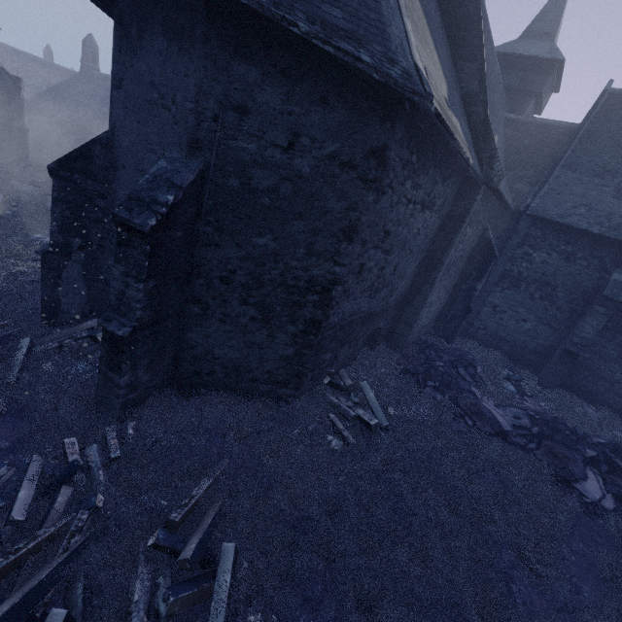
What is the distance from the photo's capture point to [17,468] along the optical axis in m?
4.86

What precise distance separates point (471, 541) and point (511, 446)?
3.73 metres

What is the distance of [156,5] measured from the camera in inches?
199

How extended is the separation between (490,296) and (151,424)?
52.3 ft

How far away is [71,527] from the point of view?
4047 mm

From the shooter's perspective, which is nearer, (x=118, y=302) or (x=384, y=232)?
(x=118, y=302)

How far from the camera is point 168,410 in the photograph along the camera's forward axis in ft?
20.9

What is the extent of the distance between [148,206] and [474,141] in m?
10.0

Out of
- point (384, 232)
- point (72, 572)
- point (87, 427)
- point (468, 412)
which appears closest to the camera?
point (72, 572)

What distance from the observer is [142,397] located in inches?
248

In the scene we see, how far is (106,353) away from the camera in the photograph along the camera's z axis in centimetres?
555

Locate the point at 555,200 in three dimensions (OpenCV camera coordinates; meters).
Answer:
(11.01, -4.97, 14.01)

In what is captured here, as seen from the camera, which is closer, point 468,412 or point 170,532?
point 170,532

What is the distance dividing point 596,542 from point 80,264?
13663 mm

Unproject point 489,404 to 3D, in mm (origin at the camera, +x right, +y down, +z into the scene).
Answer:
(6276, 3301, 10945)

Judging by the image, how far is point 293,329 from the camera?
276 inches

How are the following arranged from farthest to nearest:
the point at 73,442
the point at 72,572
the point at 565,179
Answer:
the point at 565,179 > the point at 73,442 > the point at 72,572

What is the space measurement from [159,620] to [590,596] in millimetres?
7733

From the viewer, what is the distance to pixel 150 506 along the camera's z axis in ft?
15.5

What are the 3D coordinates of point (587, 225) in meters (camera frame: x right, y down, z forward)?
(11.63, -3.58, 13.08)

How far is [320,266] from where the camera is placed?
6449mm

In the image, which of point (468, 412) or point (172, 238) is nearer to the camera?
point (172, 238)

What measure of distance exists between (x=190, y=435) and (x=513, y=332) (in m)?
15.6
